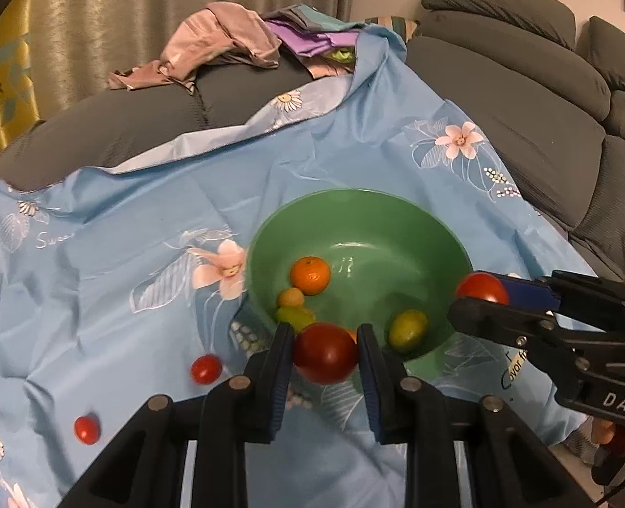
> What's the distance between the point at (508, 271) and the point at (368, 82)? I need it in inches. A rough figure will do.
20
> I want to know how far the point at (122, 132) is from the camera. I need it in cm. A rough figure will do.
39
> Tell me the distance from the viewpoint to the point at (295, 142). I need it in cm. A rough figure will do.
48
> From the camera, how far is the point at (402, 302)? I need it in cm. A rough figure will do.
29
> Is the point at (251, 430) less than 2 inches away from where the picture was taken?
no
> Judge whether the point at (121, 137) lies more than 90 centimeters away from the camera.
no
